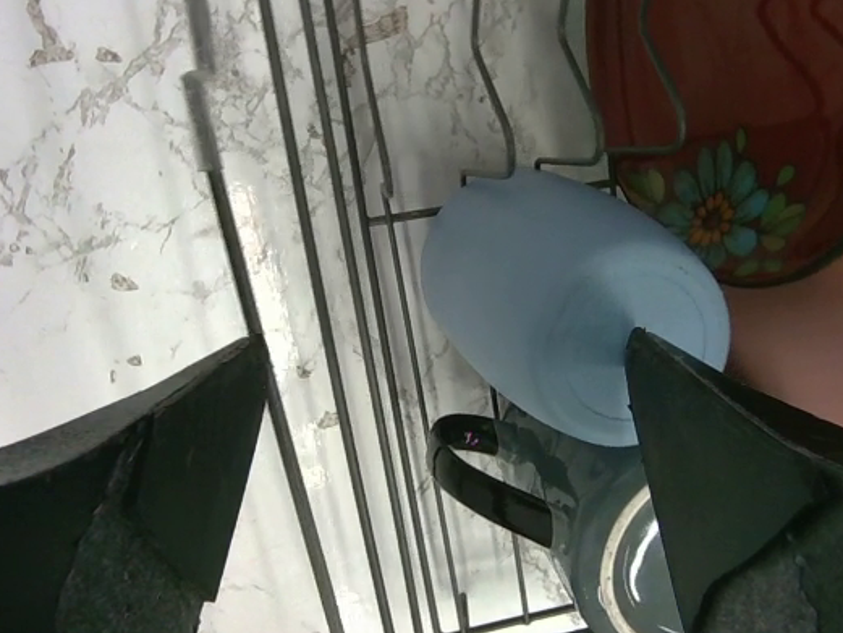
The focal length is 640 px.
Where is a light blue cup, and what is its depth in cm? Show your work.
Position in the image: (542, 269)
Edges: (488, 381), (650, 219)
Size in the image = sqrt((650 - 488)^2 + (381 - 219)^2) = 229 px
Real size: about 6.1 cm
Distance = focal length * real size / size in the image = 640 * 6.1 / 229 = 17.0 cm
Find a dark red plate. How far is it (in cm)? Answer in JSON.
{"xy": [808, 41], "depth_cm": 16.2}
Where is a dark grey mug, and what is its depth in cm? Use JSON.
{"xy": [575, 499], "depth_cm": 19.2}
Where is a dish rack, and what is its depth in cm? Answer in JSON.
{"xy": [381, 280], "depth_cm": 27.3}
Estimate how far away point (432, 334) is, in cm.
28.0
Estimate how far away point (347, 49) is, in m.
0.25
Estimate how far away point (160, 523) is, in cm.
9.6
